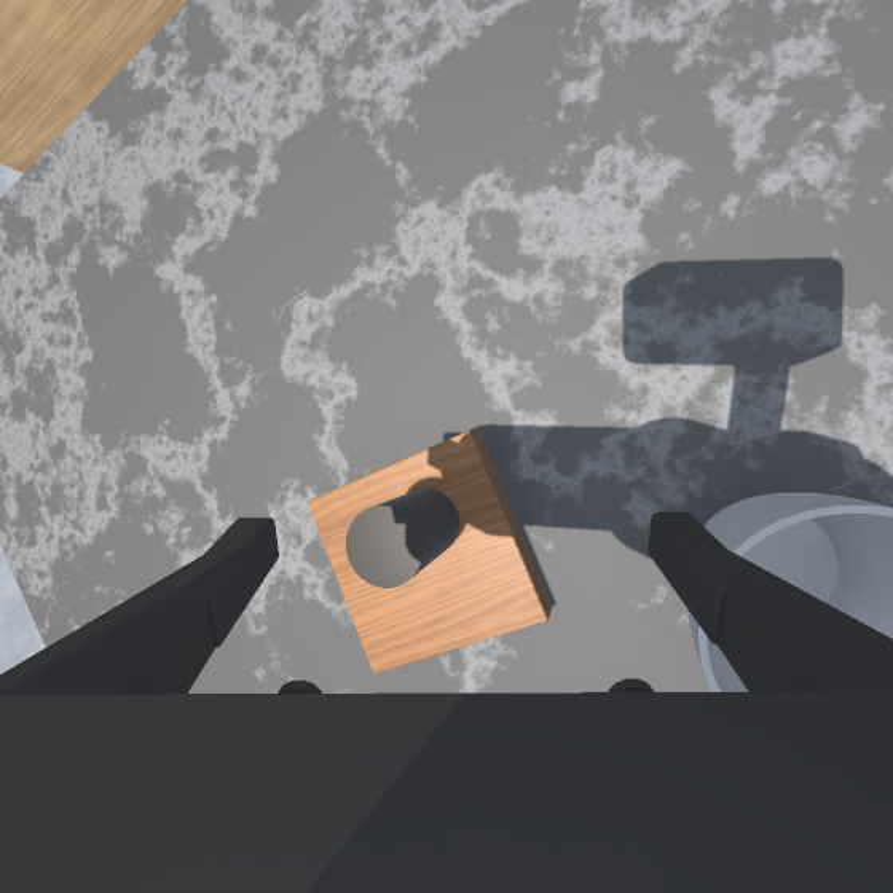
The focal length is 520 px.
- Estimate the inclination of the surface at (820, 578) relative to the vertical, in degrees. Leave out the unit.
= 90
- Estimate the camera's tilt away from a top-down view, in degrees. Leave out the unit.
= 17
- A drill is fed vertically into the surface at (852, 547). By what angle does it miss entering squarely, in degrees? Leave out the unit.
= 77
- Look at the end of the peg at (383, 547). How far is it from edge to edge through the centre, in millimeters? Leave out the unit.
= 28
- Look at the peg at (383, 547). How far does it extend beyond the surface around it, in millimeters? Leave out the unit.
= 47
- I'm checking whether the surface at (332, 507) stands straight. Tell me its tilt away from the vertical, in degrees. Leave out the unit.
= 90
